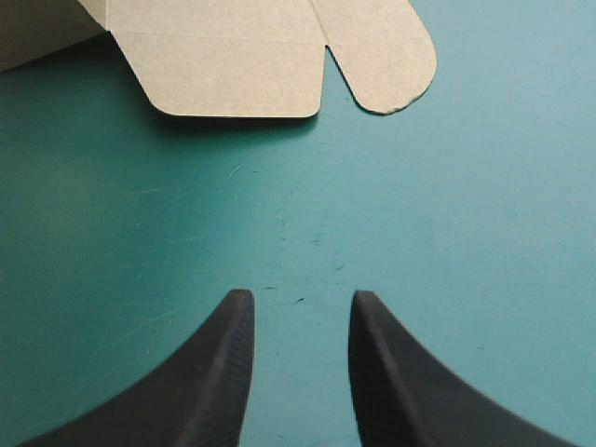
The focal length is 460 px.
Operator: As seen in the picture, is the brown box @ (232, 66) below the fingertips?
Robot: no
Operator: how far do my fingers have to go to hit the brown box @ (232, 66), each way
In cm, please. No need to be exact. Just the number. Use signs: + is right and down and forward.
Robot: -5, -4, 28
